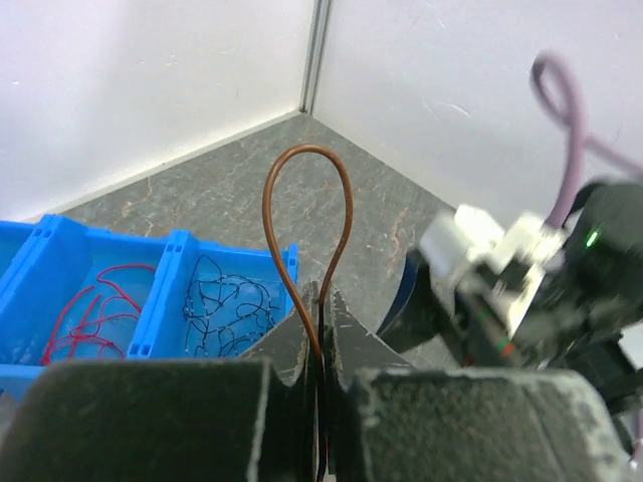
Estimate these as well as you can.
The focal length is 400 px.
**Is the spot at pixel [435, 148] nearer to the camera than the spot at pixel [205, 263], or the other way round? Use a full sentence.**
Of the spot at pixel [205, 263] and the spot at pixel [435, 148], nearest the camera position is the spot at pixel [205, 263].

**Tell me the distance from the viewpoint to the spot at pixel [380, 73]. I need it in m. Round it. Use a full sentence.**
The spot at pixel [380, 73] sits 0.83 meters from the camera.

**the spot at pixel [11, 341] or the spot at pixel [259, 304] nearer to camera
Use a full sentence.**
Comparing the spot at pixel [11, 341] with the spot at pixel [259, 304], the nearer to the camera is the spot at pixel [11, 341].

